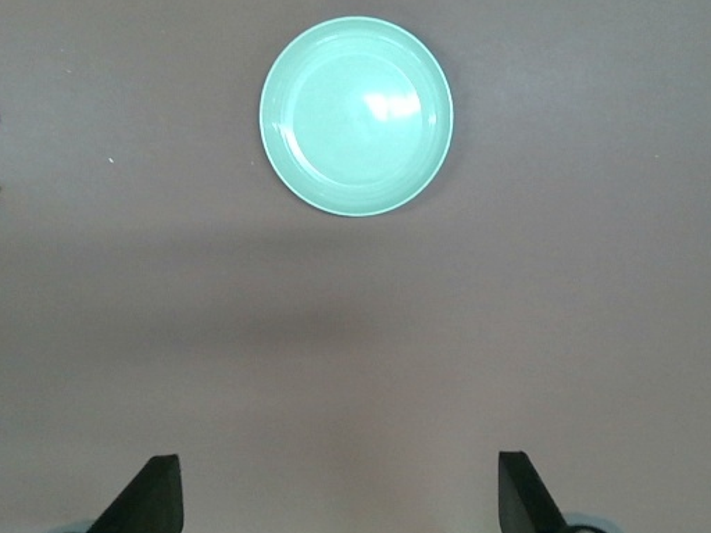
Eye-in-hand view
For this image, is the green plate at (356, 117) less than 40 centimetres away from the camera? Yes or no?
Answer:
no
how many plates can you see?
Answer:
just one
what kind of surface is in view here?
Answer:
a plain grayish-brown surface
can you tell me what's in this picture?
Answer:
a shiny mint green plate sits on a plain grayish-brown surface, with two dark gripper fingers poking in at the bottom.
